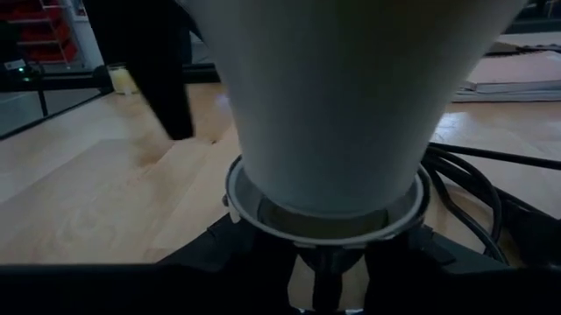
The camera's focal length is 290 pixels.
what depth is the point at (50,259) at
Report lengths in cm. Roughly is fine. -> Approximately 15 centimeters.
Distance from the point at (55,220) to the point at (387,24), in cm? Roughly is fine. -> About 22 centimeters apart.
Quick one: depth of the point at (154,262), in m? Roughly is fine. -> Roughly 0.15 meters from the viewpoint.
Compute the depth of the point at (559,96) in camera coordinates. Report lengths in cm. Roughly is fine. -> 31 centimeters.
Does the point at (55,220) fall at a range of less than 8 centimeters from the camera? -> no
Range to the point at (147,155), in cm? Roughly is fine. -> 26 centimeters from the camera.
